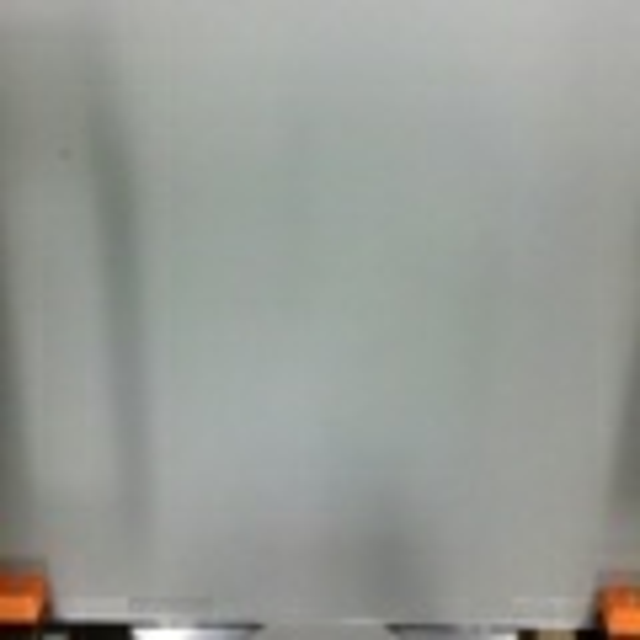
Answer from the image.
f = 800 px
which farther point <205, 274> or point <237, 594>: Point <237, 594>
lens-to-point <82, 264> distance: 32.6 cm
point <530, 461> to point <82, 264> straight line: 20.9 cm
